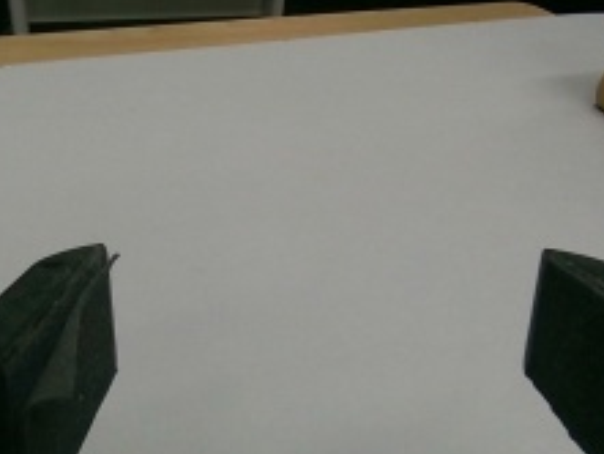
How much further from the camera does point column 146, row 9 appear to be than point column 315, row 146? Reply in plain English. Point column 146, row 9 is farther from the camera than point column 315, row 146 by 1.391 m.
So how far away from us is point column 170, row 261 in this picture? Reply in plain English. Measured from the camera, point column 170, row 261 is 0.239 m away.
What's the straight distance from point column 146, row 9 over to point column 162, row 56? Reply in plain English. Point column 146, row 9 and point column 162, row 56 are 1.465 m apart.
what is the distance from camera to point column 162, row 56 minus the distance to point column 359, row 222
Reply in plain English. Taking point column 359, row 222 as the reference, point column 162, row 56 is farther away by 0.120 m.
